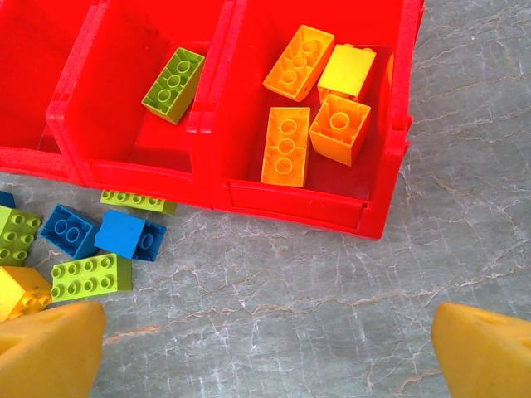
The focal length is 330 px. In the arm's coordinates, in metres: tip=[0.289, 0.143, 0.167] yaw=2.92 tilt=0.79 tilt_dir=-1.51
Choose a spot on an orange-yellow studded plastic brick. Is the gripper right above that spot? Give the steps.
Orange-yellow studded plastic brick: pixel (295, 72)
Spot straight below the gripper: (326, 304)
Offset right in the picture ≈ -0.012 m
Offset up in the picture ≈ 0.179 m
Picture right, in the arm's axes = (cos(yaw), sin(yaw)) = (cos(2.92), sin(2.92)) = (-0.976, 0.220)
Picture up, in the arm's axes = (-sin(yaw), cos(yaw)) = (-0.220, -0.976)
Move = offset right × picture right + offset up × picture up = -0.012 × (-0.976, 0.220) + 0.179 × (-0.220, -0.976) = (-0.028, -0.177) m
New position = tip + move = (0.289, 0.143) + (-0.028, -0.177) = (0.261, -0.034) m
Distance to move = √((-0.028)² + (-0.177)²) = 0.179 m
Lined up (within 0.02 m)? 0.179 ≥ 0.02, so no
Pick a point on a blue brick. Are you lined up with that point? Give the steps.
Blue brick: pixel (126, 235)
Spot straight below the gripper: (326, 304)
Offset right in the picture ≈ -0.148 m
Offset up in the picture ≈ 0.052 m
Picture right, in the arm's axes = (cos(yaw), sin(yaw)) = (cos(2.92), sin(2.92)) = (-0.976, 0.220)
Picture up, in the arm's axes = (-sin(yaw), cos(yaw)) = (-0.220, -0.976)
Move = offset right × picture right + offset up × picture up = -0.148 × (-0.976, 0.220) + 0.052 × (-0.220, -0.976) = (0.133, -0.083) m
New position = tip + move = (0.289, 0.143) + (0.133, -0.083) = (0.422, 0.060) m
Distance to move = √(0.133² + (-0.083)²) = 0.157 m
Lined up (within 0.02 m)? 0.157 ≥ 0.02, so no
